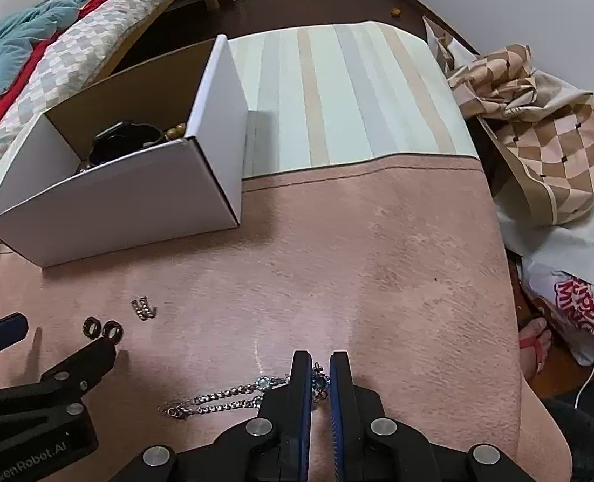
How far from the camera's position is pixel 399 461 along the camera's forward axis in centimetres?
5.6

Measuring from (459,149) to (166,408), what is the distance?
0.235m

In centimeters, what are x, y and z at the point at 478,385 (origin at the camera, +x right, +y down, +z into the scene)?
(8.3, 6.5, 12.5)

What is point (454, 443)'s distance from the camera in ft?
0.369

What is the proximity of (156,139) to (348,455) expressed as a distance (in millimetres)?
240

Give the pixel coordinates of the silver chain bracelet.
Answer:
(220,398)

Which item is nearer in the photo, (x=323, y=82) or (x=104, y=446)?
(x=104, y=446)

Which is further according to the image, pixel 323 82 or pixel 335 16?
pixel 335 16

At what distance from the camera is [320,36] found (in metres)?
0.302

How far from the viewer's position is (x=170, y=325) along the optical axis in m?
0.166

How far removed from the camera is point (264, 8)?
5.210 feet

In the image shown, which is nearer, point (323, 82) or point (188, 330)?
point (188, 330)

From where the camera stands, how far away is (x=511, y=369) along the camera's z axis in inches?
4.92

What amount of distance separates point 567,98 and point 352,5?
1.454 metres

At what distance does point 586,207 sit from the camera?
0.409 metres

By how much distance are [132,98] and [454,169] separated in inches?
9.55

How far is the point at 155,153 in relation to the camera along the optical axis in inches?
5.39

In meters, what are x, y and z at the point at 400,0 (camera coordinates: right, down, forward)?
(0.541, -1.376, 1.443)
